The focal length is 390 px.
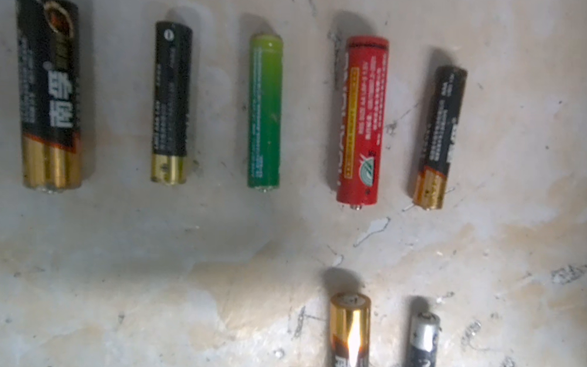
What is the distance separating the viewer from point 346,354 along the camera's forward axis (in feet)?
0.420

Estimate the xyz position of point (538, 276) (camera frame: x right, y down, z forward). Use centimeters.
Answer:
(9.4, 3.3, 13.9)

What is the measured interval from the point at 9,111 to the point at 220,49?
6.4 cm

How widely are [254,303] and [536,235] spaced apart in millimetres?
106

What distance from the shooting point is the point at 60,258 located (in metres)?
0.134

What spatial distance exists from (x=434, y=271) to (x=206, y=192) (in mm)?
84

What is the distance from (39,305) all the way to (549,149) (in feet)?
0.590

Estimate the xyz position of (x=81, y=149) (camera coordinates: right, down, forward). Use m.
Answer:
(-0.063, -0.009, 0.130)

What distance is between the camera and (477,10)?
0.414 ft

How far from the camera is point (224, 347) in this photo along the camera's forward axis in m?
0.140

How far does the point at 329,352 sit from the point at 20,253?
0.105m

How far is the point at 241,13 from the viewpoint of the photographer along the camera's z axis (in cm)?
12.6

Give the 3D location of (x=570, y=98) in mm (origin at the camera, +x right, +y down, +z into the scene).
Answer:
(99, -28, 130)

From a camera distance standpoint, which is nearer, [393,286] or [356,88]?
[356,88]

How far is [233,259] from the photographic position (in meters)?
0.136

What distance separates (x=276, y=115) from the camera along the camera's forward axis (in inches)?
4.79

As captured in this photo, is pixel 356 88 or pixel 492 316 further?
pixel 492 316

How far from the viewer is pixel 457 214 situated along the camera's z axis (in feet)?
0.443

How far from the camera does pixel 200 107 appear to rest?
0.423ft
